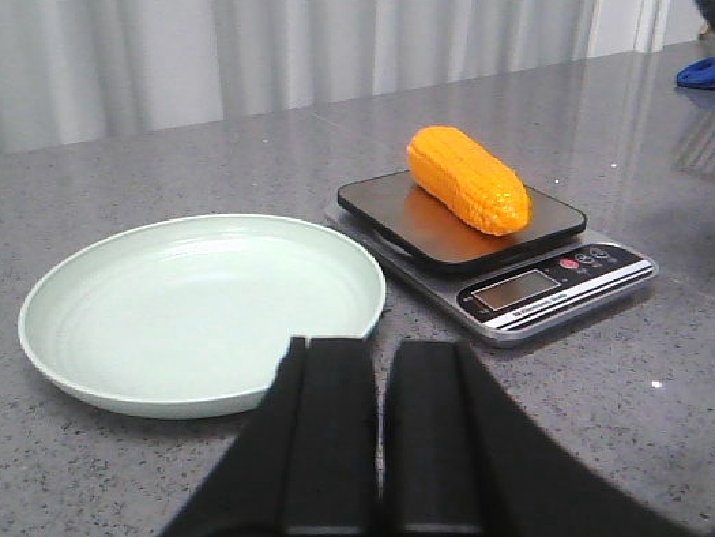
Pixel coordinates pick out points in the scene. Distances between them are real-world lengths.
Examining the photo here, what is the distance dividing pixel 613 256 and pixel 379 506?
1.264 ft

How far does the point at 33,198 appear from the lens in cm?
58.1

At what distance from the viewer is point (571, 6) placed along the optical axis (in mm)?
1030

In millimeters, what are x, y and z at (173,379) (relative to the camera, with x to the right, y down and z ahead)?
(-93, 56, 350)

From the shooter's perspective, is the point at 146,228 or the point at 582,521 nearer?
the point at 582,521

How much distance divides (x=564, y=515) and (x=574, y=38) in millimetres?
1120

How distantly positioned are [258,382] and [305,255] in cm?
12.2

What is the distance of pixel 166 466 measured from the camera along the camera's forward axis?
304 millimetres

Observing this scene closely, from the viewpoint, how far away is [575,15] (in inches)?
41.02

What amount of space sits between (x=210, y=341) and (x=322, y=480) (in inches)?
12.09

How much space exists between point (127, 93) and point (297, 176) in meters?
0.25

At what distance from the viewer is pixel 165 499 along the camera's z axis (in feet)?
0.95

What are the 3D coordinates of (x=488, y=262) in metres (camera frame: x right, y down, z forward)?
(0.080, -0.004, 0.407)

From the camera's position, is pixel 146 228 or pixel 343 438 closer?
pixel 343 438

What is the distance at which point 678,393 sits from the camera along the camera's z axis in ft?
1.12

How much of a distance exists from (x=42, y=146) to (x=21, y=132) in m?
0.02

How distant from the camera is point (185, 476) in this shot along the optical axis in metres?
0.30

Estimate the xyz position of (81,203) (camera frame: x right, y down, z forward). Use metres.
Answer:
(-0.230, -0.054, 0.568)

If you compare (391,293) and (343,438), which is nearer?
(343,438)

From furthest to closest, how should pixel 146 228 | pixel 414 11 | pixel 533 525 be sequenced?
pixel 414 11
pixel 146 228
pixel 533 525

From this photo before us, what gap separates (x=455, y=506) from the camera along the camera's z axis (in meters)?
0.08

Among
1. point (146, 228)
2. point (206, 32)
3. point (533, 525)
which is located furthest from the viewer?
point (206, 32)

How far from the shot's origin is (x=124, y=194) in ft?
1.92
